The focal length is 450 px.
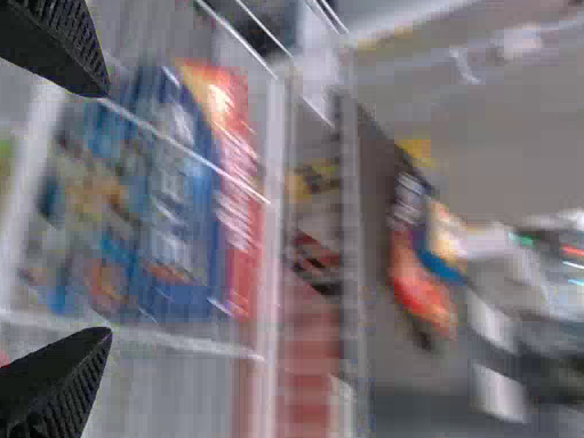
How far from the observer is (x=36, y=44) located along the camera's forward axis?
121 millimetres

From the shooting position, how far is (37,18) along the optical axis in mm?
111

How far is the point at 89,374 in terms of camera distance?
14.1 cm

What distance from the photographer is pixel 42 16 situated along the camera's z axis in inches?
4.45

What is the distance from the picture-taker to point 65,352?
14.0 centimetres

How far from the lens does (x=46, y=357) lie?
5.35 inches
